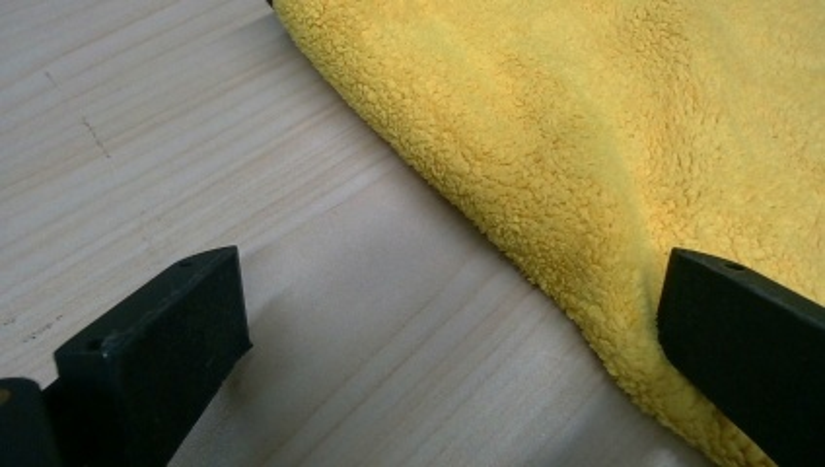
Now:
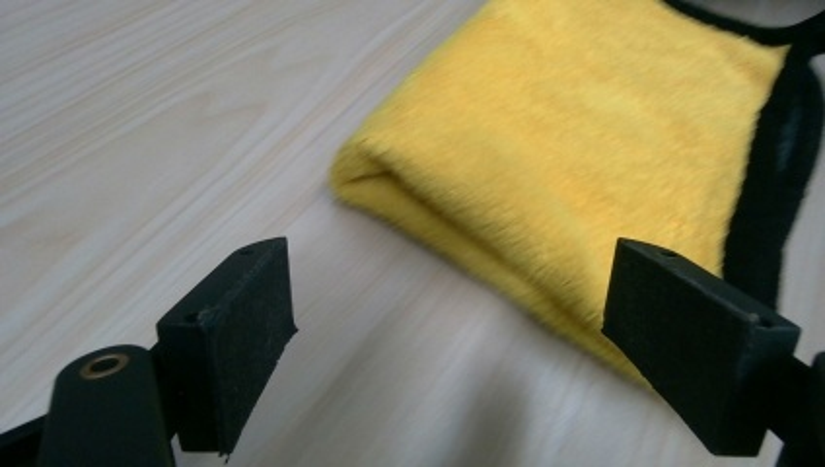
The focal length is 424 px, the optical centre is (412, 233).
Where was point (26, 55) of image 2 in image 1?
[215, 73]
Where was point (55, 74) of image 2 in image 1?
[244, 104]
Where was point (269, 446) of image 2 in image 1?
out of view
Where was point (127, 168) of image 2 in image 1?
[324, 265]
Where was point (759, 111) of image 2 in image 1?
out of view
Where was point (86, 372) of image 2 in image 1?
on the gripper
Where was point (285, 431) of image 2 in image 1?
out of view
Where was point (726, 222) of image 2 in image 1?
out of view
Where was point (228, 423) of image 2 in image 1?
on the gripper
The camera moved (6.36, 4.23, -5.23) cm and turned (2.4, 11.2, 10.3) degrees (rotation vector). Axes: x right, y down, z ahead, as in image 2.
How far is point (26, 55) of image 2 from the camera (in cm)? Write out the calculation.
Match in image 1: (215, 73)
Lens distortion: small
With the camera's turn undone = (215, 73) rotated by (-2.4, -11.2, -10.3) degrees = (78, 124)
Shift in y = 124 - 55 = 69 px
Pixels from centre = 124 - 233 = -109 px
Depth = (focal length * move down - pixels from centre * move ahead) / shift = (424 * 4.23 - (-109) * (-5.23)) / 69 = (1793.52 - 570.07) / 69 = 1223.45 / 69 = 17.7 cm
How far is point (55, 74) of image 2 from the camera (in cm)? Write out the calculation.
Match in image 1: (244, 104)
Lens distortion: small
With the camera's turn undone = (244, 104) rotated by (-2.4, -11.2, -10.3) degrees = (120, 153)
Shift in y = 153 - 74 = 79 px
Pixels from centre = 153 - 233 = -80 px
Depth = (focal length * move down - pixels from centre * move ahead) / shift = (424 * 4.23 - (-80) * (-5.23)) / 79 = (1793.52 - 418.4) / 79 = 1375.12 / 79 = 17.4 cm
